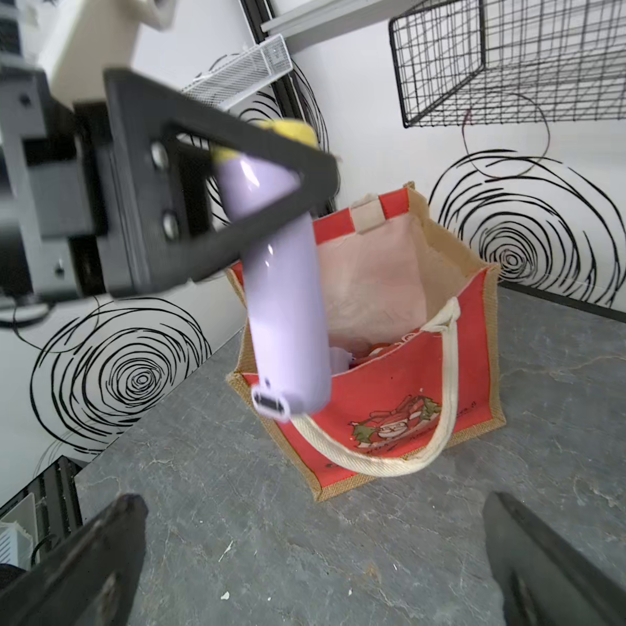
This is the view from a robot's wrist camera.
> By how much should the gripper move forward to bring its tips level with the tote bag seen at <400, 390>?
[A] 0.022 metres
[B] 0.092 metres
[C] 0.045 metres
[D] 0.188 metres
[D]
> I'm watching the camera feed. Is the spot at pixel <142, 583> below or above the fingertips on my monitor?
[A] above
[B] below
[B]
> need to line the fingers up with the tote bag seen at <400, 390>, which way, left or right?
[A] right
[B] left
[A]
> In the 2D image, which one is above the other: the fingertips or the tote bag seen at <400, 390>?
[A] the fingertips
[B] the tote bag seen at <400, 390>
[B]
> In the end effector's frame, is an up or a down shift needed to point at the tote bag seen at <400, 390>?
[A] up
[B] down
[B]
